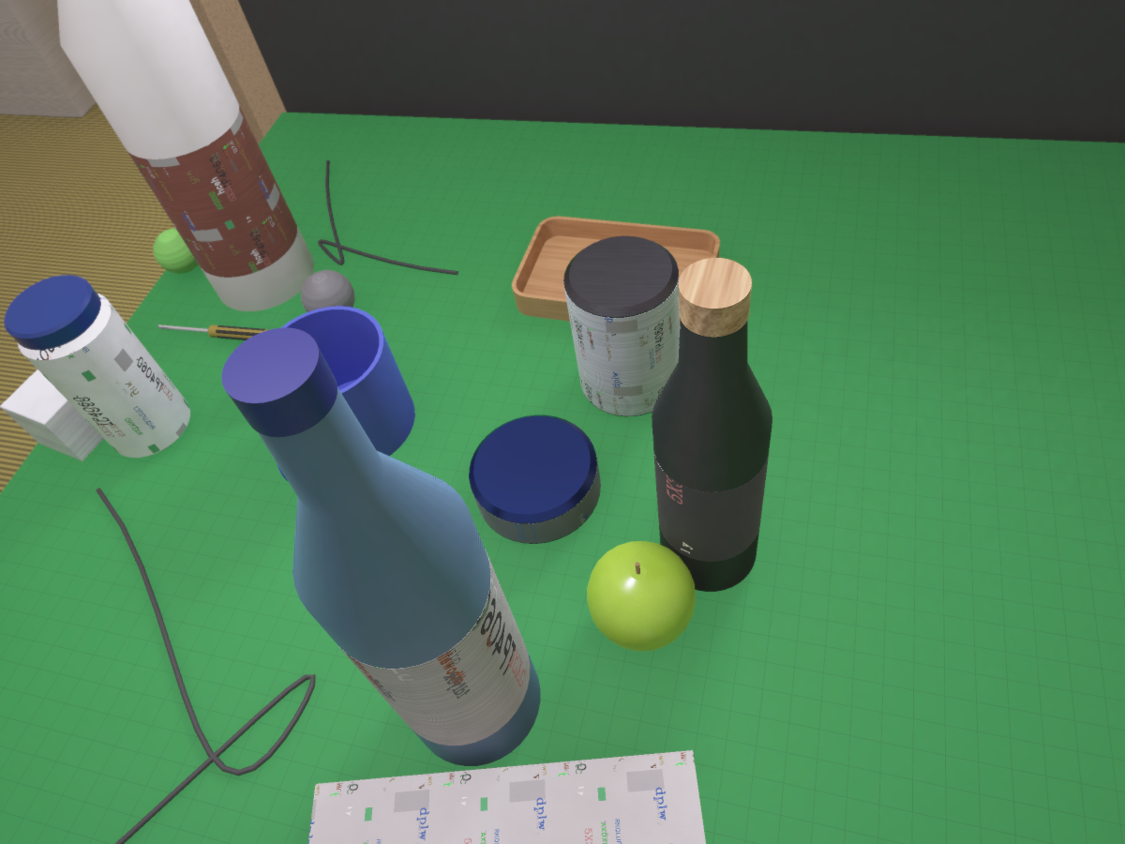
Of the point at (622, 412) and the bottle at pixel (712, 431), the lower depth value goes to the bottle at pixel (712, 431).
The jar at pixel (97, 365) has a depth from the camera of 0.56 m.
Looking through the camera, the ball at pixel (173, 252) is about 0.73 m away.
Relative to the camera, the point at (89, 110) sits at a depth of 2.19 m.
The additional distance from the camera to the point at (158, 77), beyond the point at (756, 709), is 0.09 m.
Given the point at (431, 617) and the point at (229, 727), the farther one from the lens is the point at (229, 727).
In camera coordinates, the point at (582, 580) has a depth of 0.53 m.
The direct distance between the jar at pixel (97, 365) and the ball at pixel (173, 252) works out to 0.21 m.
